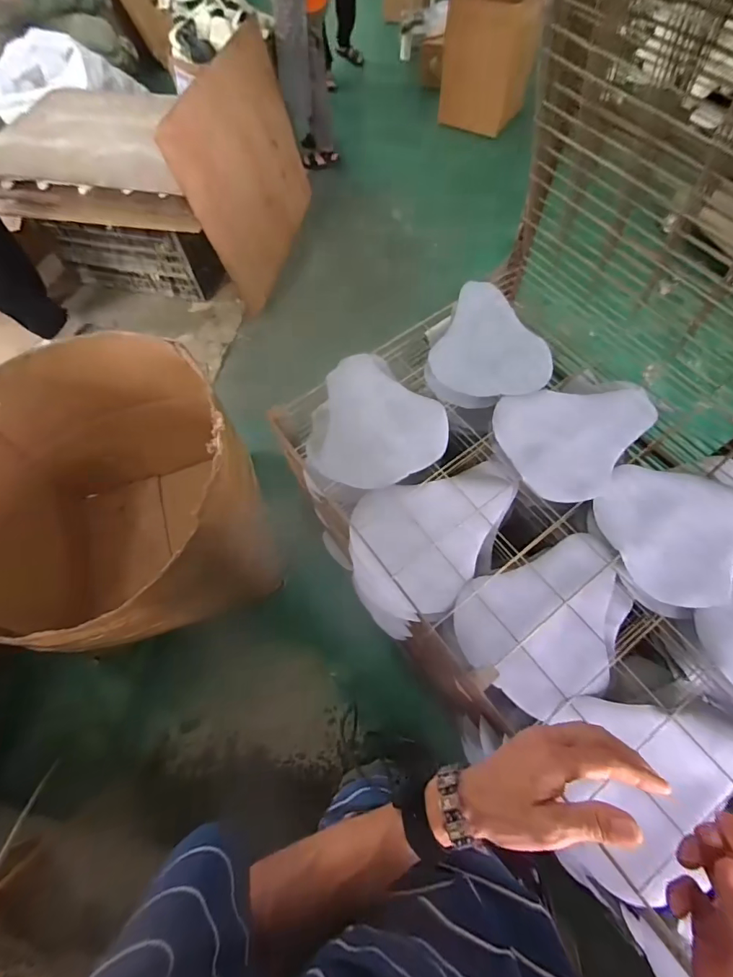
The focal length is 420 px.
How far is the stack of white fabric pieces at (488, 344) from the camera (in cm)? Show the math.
Opposite edges: (426, 360), (552, 360)
Physical span ≈ 25.9 cm
Span in pixels = 552 − 426 = 126 px
Depth = focal length × physical span / span in pixels = 420 × 25.9 / 126 = 86.3 cm
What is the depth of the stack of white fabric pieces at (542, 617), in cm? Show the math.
Opposite edges: (469, 664), (626, 592)
Physical span ≈ 27.4 cm
Span in pixels = √((626 − 469)² + (664 − 592)²) = 173 px
Depth = focal length × physical span / span in pixels = 420 × 27.4 / 173 = 66.5 cm
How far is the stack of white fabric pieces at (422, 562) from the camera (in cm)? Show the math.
Opposite edges: (402, 485), (402, 641)
Physical span ≈ 27.6 cm
Span in pixels = 641 − 485 = 156 px
Depth = focal length × physical span / span in pixels = 420 × 27.6 / 156 = 74.3 cm
